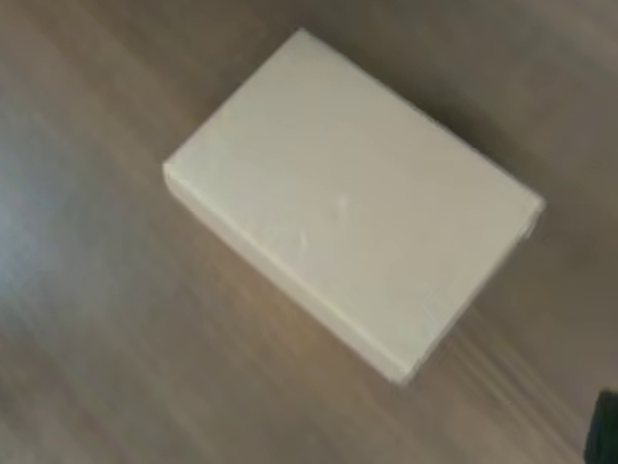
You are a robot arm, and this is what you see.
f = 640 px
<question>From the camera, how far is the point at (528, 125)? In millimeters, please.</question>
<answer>around 527 millimeters</answer>
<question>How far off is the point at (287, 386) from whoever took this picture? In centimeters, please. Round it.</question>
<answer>around 46 centimeters</answer>
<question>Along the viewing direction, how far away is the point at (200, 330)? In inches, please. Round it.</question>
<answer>around 19 inches</answer>
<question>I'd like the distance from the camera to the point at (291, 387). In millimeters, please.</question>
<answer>around 463 millimeters</answer>
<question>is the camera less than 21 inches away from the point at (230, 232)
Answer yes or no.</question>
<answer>yes</answer>
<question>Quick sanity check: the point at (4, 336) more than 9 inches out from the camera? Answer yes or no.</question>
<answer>yes</answer>
